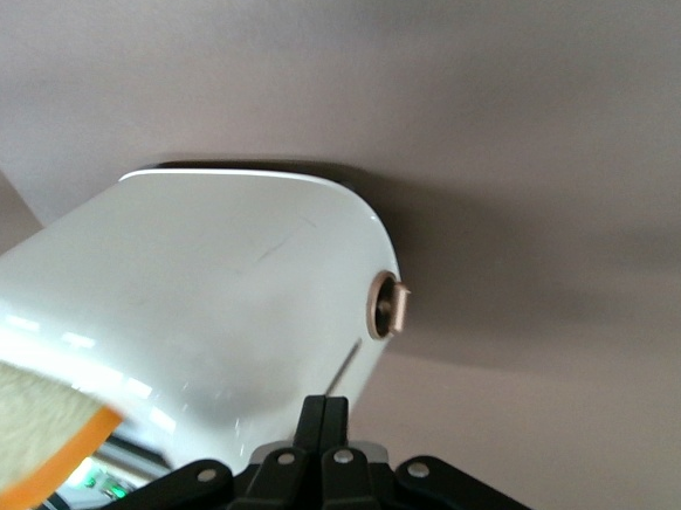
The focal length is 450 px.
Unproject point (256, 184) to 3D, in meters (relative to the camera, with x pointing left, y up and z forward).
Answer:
(0.049, 0.041, 0.265)

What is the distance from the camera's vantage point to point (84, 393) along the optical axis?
203mm

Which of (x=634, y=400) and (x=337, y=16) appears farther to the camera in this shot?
(x=634, y=400)

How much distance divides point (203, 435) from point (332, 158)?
165 millimetres

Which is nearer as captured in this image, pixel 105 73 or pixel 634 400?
pixel 634 400

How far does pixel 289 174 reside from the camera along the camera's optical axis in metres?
0.268

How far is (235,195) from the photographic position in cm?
25.8

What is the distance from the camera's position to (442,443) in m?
0.390

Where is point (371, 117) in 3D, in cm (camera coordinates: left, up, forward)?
(-1.7, 7.4, 24.0)

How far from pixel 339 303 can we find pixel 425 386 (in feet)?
0.551

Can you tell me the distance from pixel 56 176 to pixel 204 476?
0.398 m

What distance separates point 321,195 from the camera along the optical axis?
249 millimetres

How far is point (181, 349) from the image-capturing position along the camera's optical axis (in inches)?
6.86

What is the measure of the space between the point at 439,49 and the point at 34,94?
1.058ft

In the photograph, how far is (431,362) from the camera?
0.333 metres

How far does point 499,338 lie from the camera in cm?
29.1

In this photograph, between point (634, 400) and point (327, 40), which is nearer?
point (327, 40)

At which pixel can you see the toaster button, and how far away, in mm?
(392, 305), 254 mm
